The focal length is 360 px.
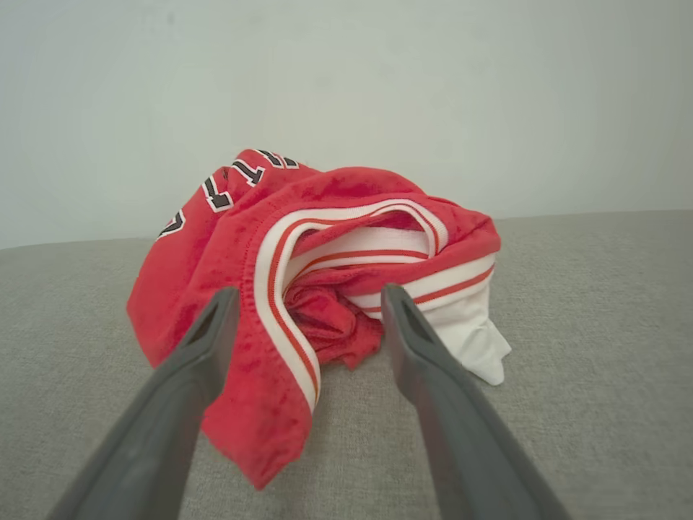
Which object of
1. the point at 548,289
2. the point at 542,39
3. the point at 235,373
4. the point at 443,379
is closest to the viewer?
the point at 443,379

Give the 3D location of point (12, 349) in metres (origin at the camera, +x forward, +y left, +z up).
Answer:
(0.249, 0.260, -0.069)

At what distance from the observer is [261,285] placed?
162mm

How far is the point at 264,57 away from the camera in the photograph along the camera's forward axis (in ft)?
1.561

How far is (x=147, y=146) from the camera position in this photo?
0.551m

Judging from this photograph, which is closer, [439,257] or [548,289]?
[439,257]

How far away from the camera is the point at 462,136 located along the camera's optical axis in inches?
19.39

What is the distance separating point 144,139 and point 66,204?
0.745 ft

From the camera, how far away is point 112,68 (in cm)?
50.3

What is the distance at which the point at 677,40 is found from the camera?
41.5 centimetres

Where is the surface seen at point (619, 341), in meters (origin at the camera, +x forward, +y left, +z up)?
(0.208, -0.160, -0.048)

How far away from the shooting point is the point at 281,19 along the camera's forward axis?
45.4 centimetres

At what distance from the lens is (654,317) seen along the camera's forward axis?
0.223 meters

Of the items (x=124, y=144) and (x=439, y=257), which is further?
(x=124, y=144)

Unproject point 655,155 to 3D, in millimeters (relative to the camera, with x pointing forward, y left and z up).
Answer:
(472, -398, 134)

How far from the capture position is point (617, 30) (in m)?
0.419

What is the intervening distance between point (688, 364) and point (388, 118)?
0.411 m

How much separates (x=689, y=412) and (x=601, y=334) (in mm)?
57

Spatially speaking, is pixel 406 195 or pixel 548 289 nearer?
pixel 406 195

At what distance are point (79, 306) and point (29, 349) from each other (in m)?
0.053

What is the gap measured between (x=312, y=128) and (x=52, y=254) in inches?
14.84

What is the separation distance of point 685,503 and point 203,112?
0.602m

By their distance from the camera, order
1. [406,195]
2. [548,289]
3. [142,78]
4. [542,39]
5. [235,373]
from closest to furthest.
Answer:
[235,373]
[406,195]
[548,289]
[542,39]
[142,78]
